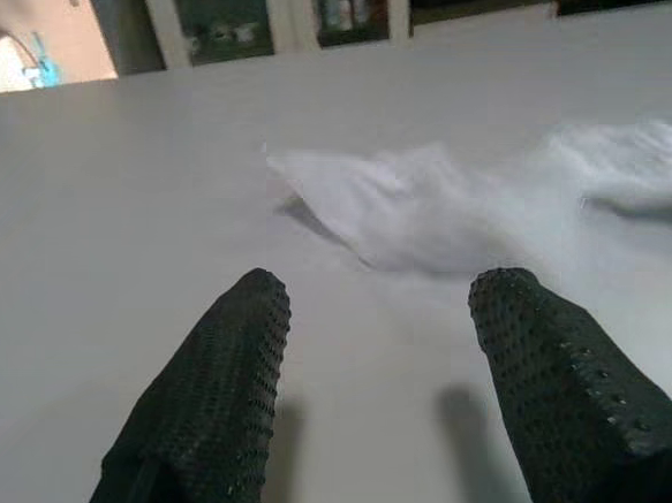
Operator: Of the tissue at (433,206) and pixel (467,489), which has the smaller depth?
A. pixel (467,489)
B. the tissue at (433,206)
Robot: A
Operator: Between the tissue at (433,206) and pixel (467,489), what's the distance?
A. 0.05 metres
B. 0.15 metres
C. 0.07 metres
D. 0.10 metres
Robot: D
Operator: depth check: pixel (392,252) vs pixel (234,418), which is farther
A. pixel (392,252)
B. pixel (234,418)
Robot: A
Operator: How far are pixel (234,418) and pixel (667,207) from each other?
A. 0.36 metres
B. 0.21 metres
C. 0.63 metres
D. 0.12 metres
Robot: B
